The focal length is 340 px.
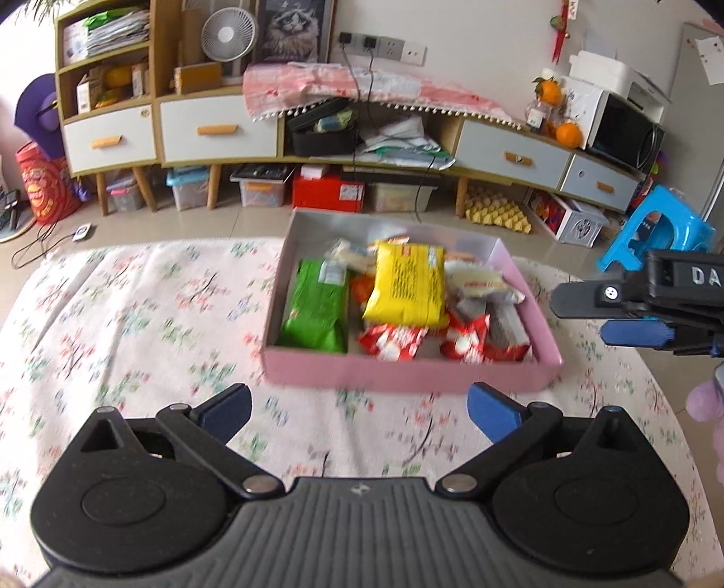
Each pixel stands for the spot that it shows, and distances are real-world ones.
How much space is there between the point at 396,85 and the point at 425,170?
0.953 feet

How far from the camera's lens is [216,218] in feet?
3.29

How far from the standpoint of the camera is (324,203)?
104.9cm

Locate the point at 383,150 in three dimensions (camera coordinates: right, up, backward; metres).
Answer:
(0.072, 0.472, -0.939)

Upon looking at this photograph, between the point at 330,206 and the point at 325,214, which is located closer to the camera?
the point at 325,214

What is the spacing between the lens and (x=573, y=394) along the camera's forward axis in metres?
0.28

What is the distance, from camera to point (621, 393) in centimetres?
28.9

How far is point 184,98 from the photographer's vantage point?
2.379 feet

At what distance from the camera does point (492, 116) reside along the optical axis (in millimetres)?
878

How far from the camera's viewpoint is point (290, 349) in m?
0.25

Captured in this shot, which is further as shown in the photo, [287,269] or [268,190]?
[268,190]

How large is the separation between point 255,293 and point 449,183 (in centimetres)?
107.5

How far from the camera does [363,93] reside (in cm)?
81.4

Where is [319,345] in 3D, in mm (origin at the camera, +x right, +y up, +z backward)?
(-29, -28, -247)

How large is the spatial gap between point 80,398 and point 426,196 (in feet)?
3.67

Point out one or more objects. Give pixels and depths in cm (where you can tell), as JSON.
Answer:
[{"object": "microwave", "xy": [624, 131]}, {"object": "floral cloth", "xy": [135, 326], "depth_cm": 26.6}, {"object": "yellow packet", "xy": [407, 284], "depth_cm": 25.0}, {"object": "pink box", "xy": [407, 372], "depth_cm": 24.3}, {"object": "red box", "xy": [327, 192], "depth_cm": 102.2}, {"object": "green packet", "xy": [314, 308], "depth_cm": 25.4}]

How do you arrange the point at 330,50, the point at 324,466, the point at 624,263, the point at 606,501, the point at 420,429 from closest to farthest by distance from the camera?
the point at 606,501 → the point at 324,466 → the point at 420,429 → the point at 330,50 → the point at 624,263

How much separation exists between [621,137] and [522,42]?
1.743 ft
